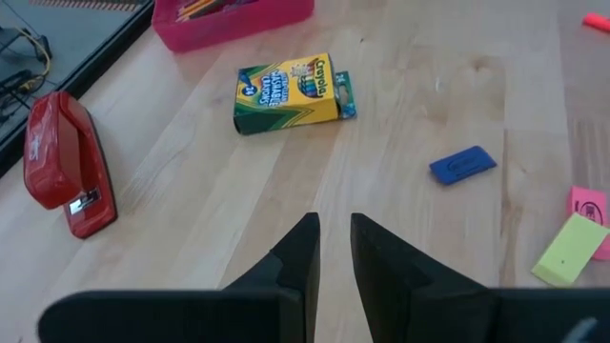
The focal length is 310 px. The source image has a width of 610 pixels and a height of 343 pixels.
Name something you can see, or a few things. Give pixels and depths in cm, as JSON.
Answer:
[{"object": "crayon box", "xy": [285, 90], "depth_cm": 29.7}]

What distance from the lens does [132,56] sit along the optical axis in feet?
1.407

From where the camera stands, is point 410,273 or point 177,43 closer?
point 410,273

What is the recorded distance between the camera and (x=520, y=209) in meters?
0.222

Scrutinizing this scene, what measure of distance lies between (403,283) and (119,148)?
35.1cm

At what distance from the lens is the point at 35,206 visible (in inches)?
11.93

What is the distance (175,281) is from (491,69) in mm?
345

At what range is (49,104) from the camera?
0.310 meters

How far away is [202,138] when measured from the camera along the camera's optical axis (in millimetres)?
317

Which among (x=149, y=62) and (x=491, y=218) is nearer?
(x=491, y=218)

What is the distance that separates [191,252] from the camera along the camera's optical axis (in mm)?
247

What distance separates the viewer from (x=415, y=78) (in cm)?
31.3

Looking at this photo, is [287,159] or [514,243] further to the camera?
[287,159]

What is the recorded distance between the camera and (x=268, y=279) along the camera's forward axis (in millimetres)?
62

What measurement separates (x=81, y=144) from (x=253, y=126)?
18.1 cm

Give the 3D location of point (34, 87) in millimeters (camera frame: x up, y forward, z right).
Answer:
(577, 2025, -1807)

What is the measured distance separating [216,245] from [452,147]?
21.1 centimetres

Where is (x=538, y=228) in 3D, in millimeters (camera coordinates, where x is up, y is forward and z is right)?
(-38, 212, 161)
